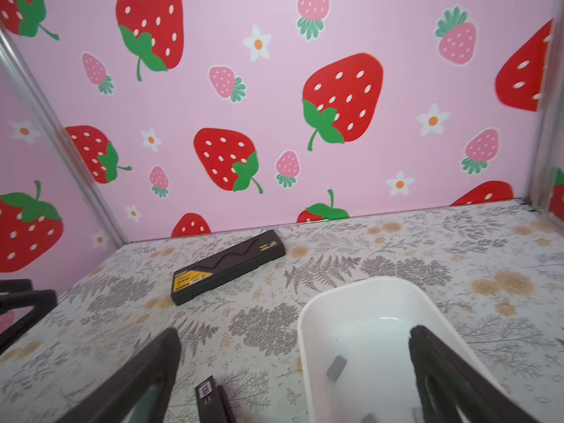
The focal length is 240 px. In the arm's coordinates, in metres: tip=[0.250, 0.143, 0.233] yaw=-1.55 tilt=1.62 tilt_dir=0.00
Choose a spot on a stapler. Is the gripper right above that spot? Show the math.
Stapler: pixel (210, 399)
Spot straight below the gripper: below the image
Gap right in the image ≈ -0.141 m
Gap up in the image ≈ 0.098 m
Image right, in the arm's axes = (cos(yaw), sin(yaw)) = (cos(-1.55), sin(-1.55)) = (0.021, -1.000)
Image up, in the arm's axes = (-sin(yaw), cos(yaw)) = (1.000, 0.021)
Move = gap right × image right + gap up × image up = -0.141 × (0.021, -1.000) + 0.098 × (1.000, 0.021) = (0.095, 0.143) m
New position = tip + move = (0.250, 0.143) + (0.095, 0.143) = (0.345, 0.286) m
Length of the move = √(0.095² + 0.143²) = 0.172 m
Lined up (within 0.02 m)? 0.172 ≥ 0.02, so no
